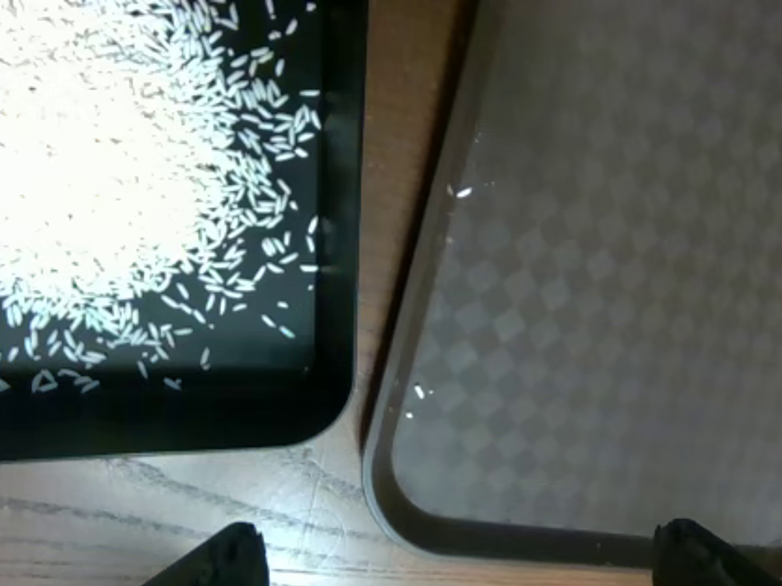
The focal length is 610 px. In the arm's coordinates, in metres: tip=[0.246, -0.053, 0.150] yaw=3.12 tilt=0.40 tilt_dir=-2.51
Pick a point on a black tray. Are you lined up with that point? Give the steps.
Black tray: pixel (620, 418)
Spot straight below the gripper: (327, 346)
Offset right in the image ~ 0.141 m
Offset up in the image ~ -0.048 m
Image right, in the arm's axes = (cos(yaw), sin(yaw)) = (cos(3.12), sin(3.12)) = (-1.000, 0.022)
Image up, in the arm's axes = (-sin(yaw), cos(yaw)) = (-0.022, -1.000)
Move = offset right * image right + offset up * image up = 0.141 * (-1.000, 0.022) + (-0.048) * (-0.022, -1.000) = (-0.140, 0.051) m
Goal = tip + move = (0.246, -0.053) + (-0.140, 0.051) = (0.106, -0.002) m
Distance to move = sqrt((-0.140)**2 + 0.051**2) = 0.149 m
Lined up (within 0.02 m)? 0.149 >= 0.02, so no
